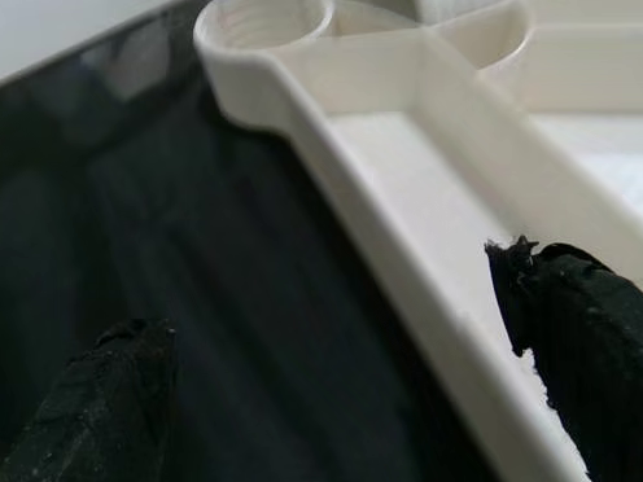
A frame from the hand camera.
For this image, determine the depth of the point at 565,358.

3.3 inches

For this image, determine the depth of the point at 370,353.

7.1 inches

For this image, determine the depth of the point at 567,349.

3.2 inches

